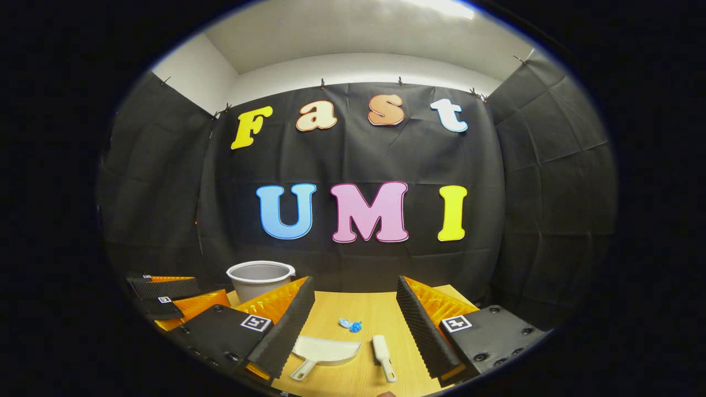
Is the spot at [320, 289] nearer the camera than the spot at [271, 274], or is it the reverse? the spot at [271, 274]
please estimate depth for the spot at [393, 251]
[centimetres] about 77.9 cm
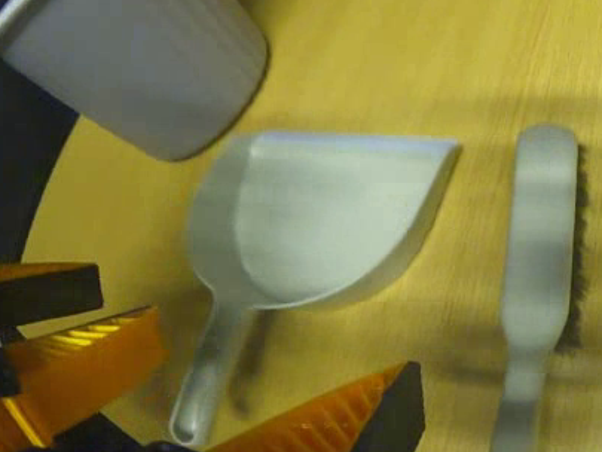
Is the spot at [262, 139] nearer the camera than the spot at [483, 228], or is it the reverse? the spot at [483, 228]
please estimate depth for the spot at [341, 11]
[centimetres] about 42.3 cm
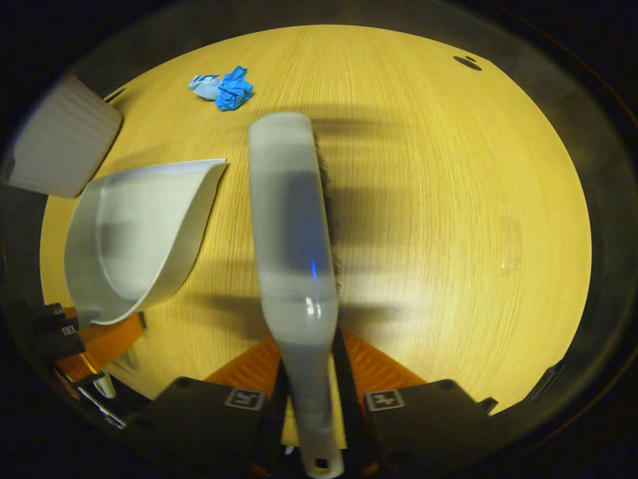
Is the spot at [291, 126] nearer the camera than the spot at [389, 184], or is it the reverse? the spot at [291, 126]
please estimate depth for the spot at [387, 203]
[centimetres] about 14.5 cm
